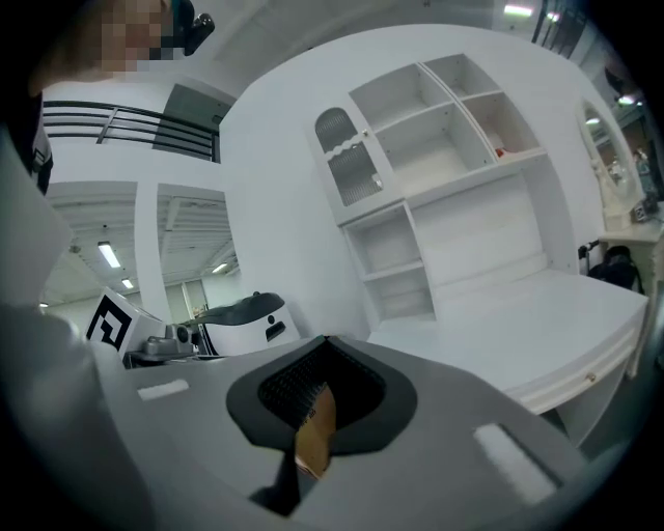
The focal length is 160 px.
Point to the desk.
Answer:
[520,311]

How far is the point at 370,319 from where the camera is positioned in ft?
2.207

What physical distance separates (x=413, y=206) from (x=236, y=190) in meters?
1.670

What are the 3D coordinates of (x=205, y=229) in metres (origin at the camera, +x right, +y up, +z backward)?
(-2.495, 0.664, -2.607)

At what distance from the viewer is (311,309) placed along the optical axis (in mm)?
1098

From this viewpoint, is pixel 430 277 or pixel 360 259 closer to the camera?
pixel 430 277

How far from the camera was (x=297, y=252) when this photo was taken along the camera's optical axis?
110.4 cm

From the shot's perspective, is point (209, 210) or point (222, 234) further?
point (222, 234)

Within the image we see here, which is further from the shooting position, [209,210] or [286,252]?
[209,210]

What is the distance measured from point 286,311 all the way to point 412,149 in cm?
121.8

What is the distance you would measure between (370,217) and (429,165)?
45.1 cm

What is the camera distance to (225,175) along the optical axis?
1.540m

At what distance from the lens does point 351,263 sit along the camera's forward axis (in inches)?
35.69

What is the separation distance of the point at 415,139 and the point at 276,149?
103.9 centimetres

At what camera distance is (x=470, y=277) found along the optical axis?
614 mm

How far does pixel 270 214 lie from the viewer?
1.199m

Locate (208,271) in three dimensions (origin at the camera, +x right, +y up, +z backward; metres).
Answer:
(-4.905, -0.324, -5.313)

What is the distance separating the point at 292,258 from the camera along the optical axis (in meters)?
1.137
